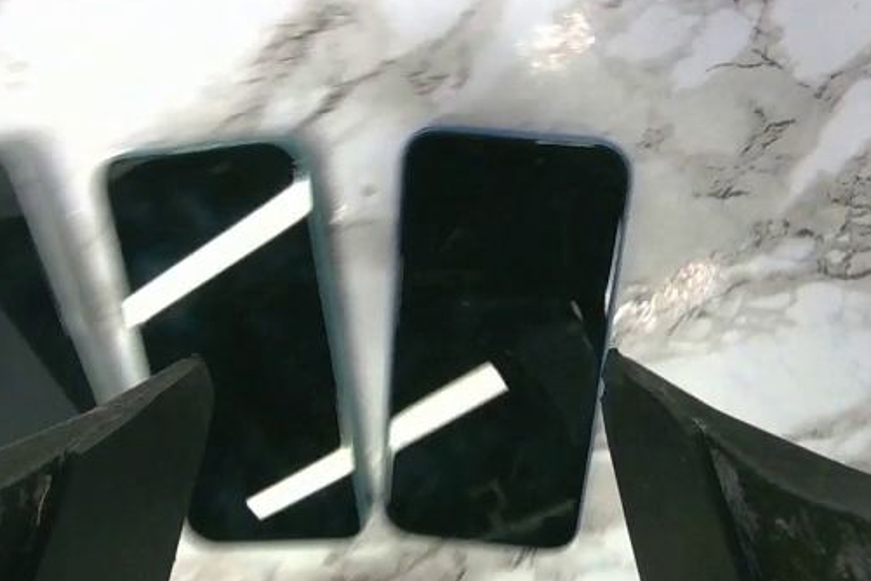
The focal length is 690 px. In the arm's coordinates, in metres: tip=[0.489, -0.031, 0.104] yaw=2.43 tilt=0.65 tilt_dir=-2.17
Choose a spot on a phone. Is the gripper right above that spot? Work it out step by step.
Phone: pixel (510, 218)
Going straight down, the gripper lands at: (433, 292)
Gap right in the image ≈ 0.025 m
Gap up in the image ≈ 0.025 m
Image right, in the arm's axes = (cos(yaw), sin(yaw)) = (cos(2.43), sin(2.43)) = (-0.757, 0.653)
Image up, in the arm's axes = (-sin(yaw), cos(yaw)) = (-0.653, -0.757)
Move = gap right × image right + gap up × image up = 0.025 × (-0.757, 0.653) + 0.025 × (-0.653, -0.757) = (-0.035, -0.003) m
Goal = tip + move = (0.489, -0.031) + (-0.035, -0.003) = (0.454, -0.034) m
Length of the move = √((-0.035)² + (-0.003)²) = 0.035 m
Lined up (within 0.02 m)? 0.035 ≥ 0.02, so no
